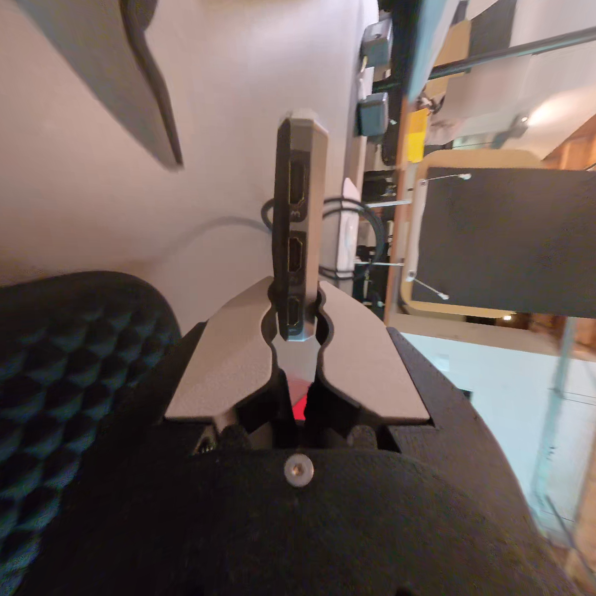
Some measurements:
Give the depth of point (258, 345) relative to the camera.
8.5 centimeters
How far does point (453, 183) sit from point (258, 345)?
60.6 centimeters
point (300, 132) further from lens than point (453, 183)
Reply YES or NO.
NO
